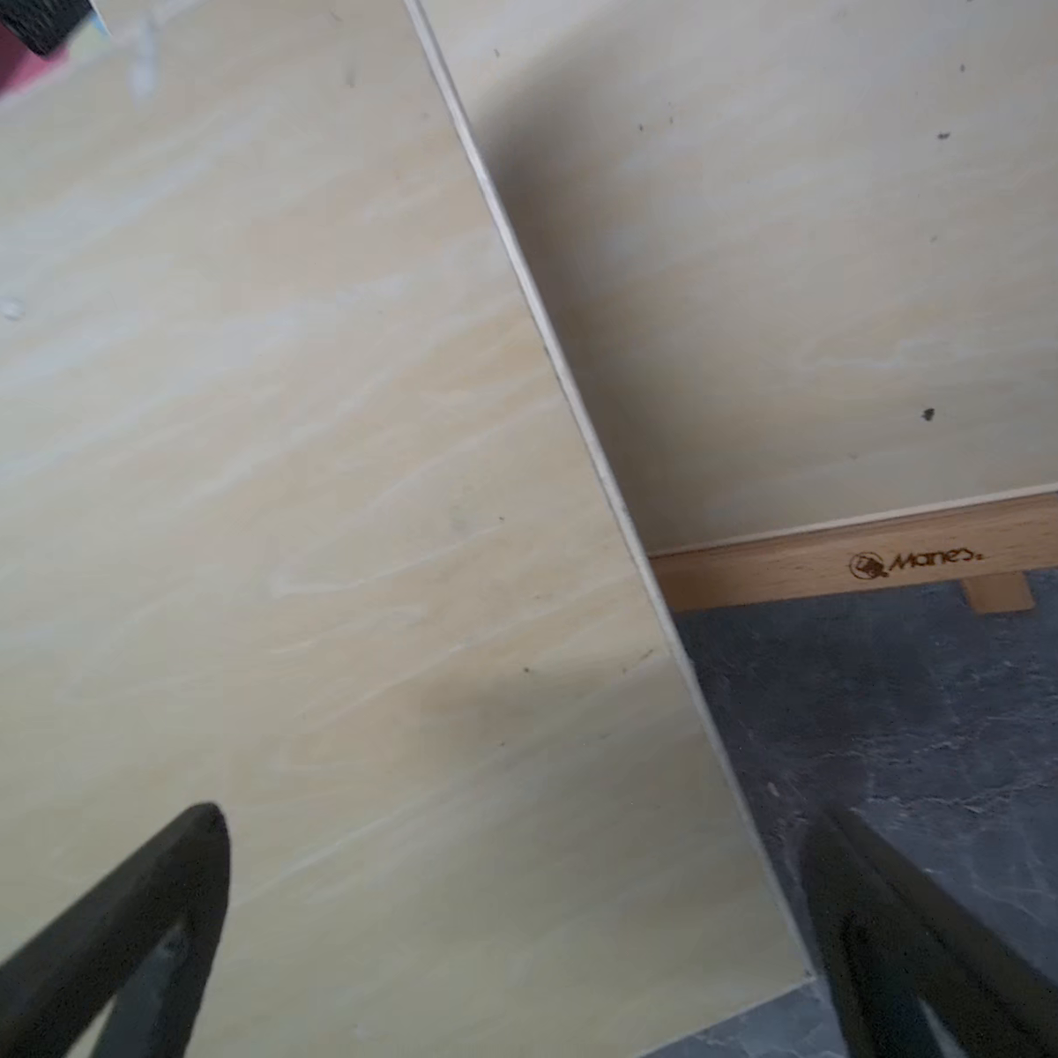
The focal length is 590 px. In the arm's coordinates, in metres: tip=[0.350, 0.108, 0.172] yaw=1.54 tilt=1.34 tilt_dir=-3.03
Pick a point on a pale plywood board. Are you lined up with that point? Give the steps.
Pale plywood board: at (142, 548)
Where the gripper would land, going straight down: (793, 1039)
Error right in the image ≈ -0.077 m
Error up in the image ≈ 0.063 m
Image right, in the arm's axes = (cos(yaw), sin(yaw)) = (cos(1.54), sin(1.54)) = (0.031, 1.000)
Image up, in the arm's axes = (-sin(yaw), cos(yaw)) = (-1.000, 0.031)
Move = error right * image right + error up * image up = -0.077 * (0.031, 1.000) + 0.063 * (-1.000, 0.031) = (-0.065, -0.075) m
Goal = tip + move = (0.350, 0.108) + (-0.065, -0.075) = (0.285, 0.033) m
Length of the move = sqrt((-0.065)^2 + (-0.075)^2) = 0.099 m
Lined up (within 0.02 m)? 0.099 >= 0.02, so no
